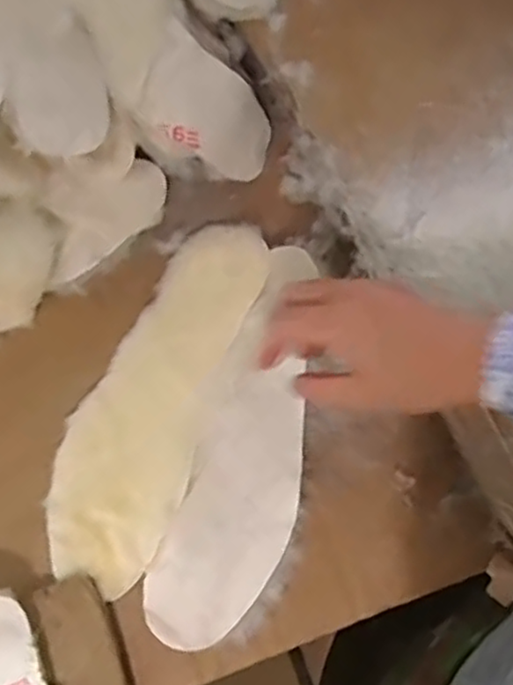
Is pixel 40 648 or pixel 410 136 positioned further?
pixel 410 136

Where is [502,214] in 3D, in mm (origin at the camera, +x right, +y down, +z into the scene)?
(174, -91, 491)

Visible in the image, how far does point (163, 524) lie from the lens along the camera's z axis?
46.7cm

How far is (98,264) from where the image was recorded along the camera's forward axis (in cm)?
52.8

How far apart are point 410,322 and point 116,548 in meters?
0.249

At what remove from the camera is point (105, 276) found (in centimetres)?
52.8

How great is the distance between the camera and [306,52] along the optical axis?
0.501m

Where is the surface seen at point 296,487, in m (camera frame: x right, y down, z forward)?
(0.027, 0.099, 0.471)

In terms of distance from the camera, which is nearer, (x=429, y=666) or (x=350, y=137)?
(x=429, y=666)

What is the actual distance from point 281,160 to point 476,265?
172mm

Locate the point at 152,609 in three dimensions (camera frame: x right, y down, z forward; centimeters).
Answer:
(-6.8, 17.5, 45.5)

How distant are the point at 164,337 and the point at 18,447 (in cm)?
13.6

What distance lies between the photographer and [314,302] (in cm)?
39.6

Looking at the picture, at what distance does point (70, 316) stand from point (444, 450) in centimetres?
28.9

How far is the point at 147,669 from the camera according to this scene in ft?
1.501

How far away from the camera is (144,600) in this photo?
0.457 meters

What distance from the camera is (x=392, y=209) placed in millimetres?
496

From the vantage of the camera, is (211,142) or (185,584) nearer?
(185,584)

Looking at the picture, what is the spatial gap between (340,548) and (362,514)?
28mm

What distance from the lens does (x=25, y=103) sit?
18.21 inches
